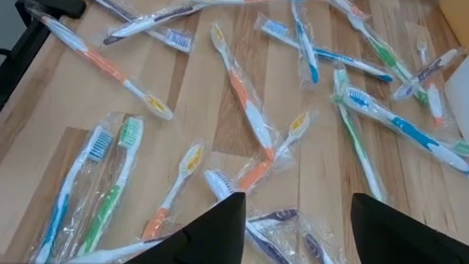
Q1. Laying a cloth over one half of the frame, left or right, which half leaves the green-handled toothbrush @ (132, 128) covered?
A1. left

Q2. In the camera's view, would moving the gripper a little to the right bring it sideways nearer to the blue-and-white toothbrush @ (93, 153)?
A2. no

